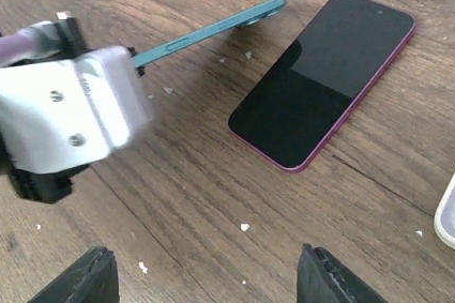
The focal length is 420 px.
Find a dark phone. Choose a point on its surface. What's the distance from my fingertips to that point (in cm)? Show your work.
Where the fingertips would meet: at (208, 272), depth ≈ 9.5 cm
Dark phone: at (323, 79), depth ≈ 30.3 cm
Ahead = object depth − fingertip depth = 30.3 − 9.5 = 20.8 cm
Right of the fingertips ≈ 8.7 cm
Down from the fingertips ≈ -6.5 cm
Total distance = √(ahead² + right² + down²) = √(20.8² + 8.7² + (-6.5)²) = 23.5 cm
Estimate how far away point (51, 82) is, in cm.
16.9
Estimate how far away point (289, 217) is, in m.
0.272
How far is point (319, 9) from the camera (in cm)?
34.7
